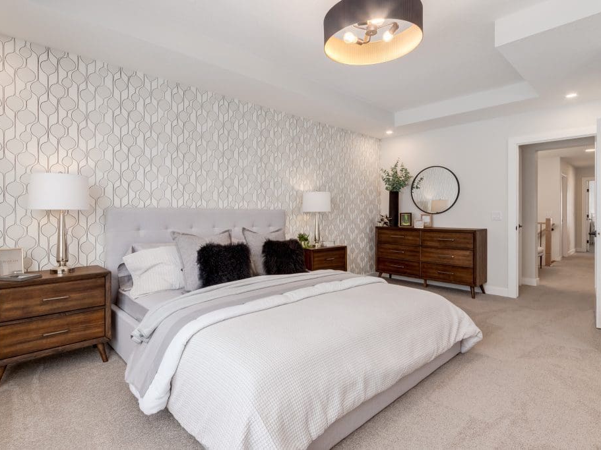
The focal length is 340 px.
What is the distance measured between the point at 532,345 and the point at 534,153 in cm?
355

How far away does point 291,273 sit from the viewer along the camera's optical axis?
317 centimetres

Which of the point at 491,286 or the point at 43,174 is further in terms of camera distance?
the point at 491,286

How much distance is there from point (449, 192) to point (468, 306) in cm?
178

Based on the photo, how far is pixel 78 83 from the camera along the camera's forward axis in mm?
2782

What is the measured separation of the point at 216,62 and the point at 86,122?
120cm

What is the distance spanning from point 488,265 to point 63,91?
5.28m

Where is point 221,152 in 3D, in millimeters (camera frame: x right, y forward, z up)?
(-859, 3736, 793)

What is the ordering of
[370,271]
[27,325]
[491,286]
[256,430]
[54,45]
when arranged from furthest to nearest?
1. [370,271]
2. [491,286]
3. [54,45]
4. [27,325]
5. [256,430]

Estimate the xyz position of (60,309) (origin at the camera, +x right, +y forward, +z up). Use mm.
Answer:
(-1677, 2360, -590)

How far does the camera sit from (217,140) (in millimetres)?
3692

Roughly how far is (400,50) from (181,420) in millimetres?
2551

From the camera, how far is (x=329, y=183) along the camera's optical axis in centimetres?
500

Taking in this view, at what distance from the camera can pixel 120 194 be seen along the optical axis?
3026mm

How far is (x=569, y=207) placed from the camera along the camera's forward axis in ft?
30.2

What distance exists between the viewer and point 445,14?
2.62 meters

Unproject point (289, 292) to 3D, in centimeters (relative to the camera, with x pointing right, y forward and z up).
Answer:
(-8, 233, -46)

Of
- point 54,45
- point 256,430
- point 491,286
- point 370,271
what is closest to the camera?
point 256,430

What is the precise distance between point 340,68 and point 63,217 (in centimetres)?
290

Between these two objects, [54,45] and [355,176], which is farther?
[355,176]

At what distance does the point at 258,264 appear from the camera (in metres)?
3.21

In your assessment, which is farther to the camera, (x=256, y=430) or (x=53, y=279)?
(x=53, y=279)

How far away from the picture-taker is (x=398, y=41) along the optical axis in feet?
7.71
